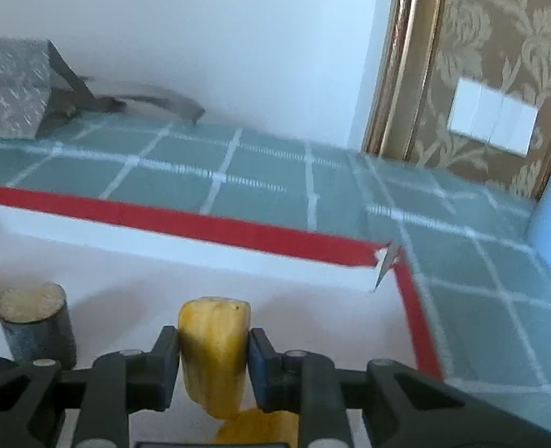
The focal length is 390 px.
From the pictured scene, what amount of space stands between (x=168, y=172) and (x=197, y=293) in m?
0.184

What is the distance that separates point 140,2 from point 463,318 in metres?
0.674

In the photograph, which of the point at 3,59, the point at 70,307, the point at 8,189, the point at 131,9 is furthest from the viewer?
the point at 131,9

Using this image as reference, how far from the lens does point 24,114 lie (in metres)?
0.375

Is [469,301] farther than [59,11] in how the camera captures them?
No

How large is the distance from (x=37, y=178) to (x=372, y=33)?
56.4 centimetres

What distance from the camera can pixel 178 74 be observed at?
65.9 centimetres

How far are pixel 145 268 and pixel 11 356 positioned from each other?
0.107 meters

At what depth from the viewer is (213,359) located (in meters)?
0.123

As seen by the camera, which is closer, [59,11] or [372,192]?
[372,192]

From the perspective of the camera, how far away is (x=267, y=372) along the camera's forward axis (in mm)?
98

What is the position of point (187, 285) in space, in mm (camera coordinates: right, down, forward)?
(-54, 37, 237)

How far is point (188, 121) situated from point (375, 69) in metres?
0.304

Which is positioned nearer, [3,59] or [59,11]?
[3,59]

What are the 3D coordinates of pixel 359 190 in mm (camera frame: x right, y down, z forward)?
(94, -37, 434)

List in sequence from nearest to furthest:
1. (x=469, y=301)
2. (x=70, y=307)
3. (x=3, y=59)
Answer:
(x=70, y=307), (x=469, y=301), (x=3, y=59)

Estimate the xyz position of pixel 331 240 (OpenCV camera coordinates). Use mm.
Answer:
(37, 10, 256)

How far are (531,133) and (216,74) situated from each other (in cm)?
57.8

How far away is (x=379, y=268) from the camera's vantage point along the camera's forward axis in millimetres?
260

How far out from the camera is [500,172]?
0.635 metres

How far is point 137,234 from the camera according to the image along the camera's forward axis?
0.814 ft

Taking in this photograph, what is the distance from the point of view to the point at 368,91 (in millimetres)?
612

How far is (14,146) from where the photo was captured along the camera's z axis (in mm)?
372
